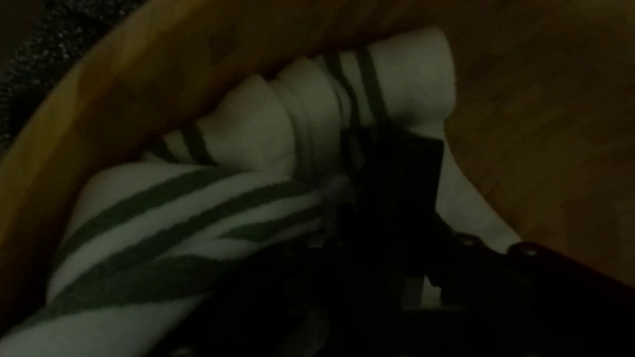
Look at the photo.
Question: ok so the point at (534, 33) and the point at (230, 197), which one is further away from the camera in this shot
Answer: point at (534, 33)

Question: How far into the scene is the point at (288, 33), counting from the camera, in cm? Number only.
Answer: 12.2

Question: Please verify whether the lens is less than 4.5 cm from the point at (241, 207). Yes or no?
Answer: No.

Question: Tell me the distance from the camera to the point at (56, 225). Give it in cm. Number only.
Answer: 9.3

Question: Less than 30 cm between the lens and the point at (578, 88)? Yes or no?
Answer: Yes.

Question: How long would a straight line from the point at (288, 33) to the point at (56, 225) be, in cm? Number only.
Answer: 8.8

